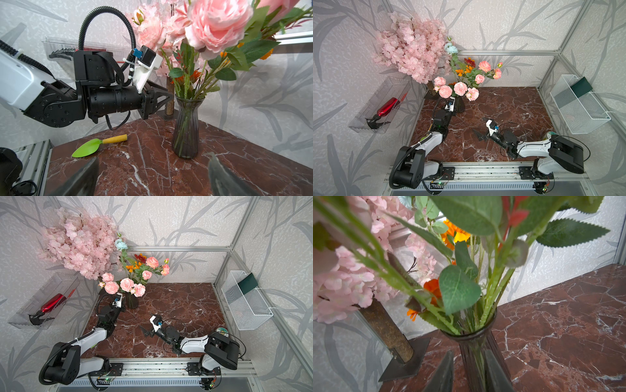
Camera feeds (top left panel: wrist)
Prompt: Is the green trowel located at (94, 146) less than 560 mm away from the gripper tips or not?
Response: yes

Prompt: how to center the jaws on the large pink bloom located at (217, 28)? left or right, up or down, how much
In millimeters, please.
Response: 82 mm right and 100 mm up, then it's aligned.

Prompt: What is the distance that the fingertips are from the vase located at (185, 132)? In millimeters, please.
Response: That's about 319 mm.

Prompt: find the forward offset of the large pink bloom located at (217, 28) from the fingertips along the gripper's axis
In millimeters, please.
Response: The large pink bloom located at (217, 28) is 105 mm ahead.

